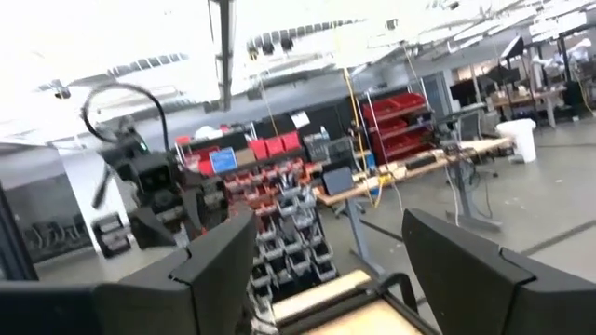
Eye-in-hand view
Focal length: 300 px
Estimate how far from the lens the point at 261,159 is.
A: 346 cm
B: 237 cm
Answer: B
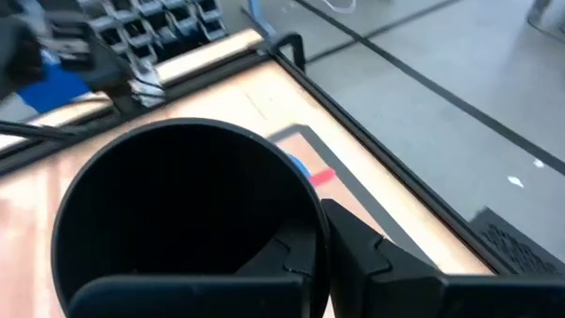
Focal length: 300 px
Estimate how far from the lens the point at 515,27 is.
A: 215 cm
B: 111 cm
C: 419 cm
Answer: A
